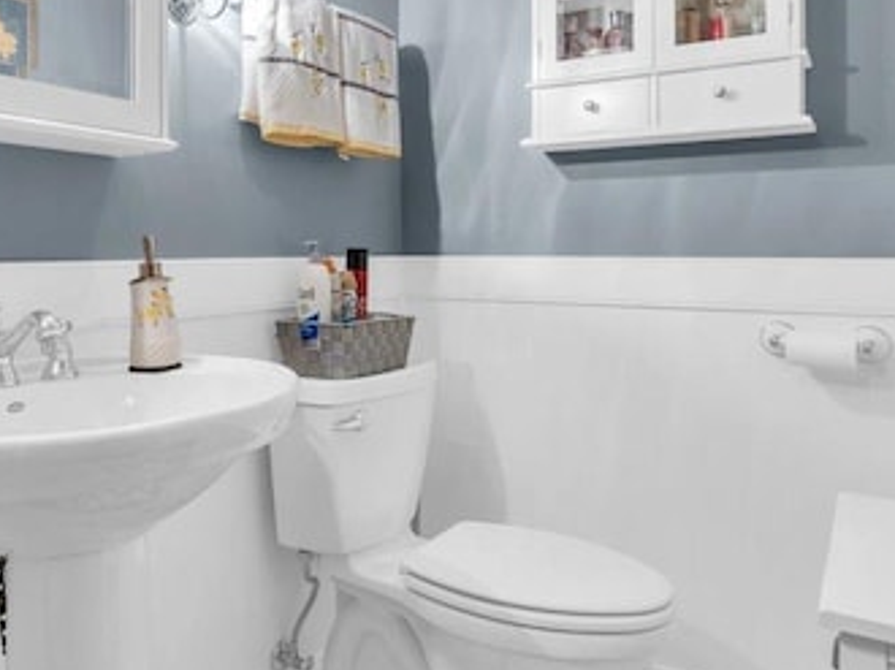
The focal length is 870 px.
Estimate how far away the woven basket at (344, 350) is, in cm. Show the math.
Edge pixels: (278, 349), (412, 343)
Actual size ~ 27.5 cm
Size in the image = sqrt((412 - 278)**2 + (349 - 343)**2) = 134 px
Distance from the camera = focal length * actual size / size in the image = 870 * 27.5 / 134 = 178.5 cm
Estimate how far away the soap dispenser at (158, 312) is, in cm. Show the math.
Edge pixels: (151, 237), (150, 373)
Actual size ~ 21.9 cm
Size in the image = sqrt((151 - 150)**2 + (373 - 237)**2) = 136 px
Distance from the camera = focal length * actual size / size in the image = 870 * 21.9 / 136 = 140.1 cm
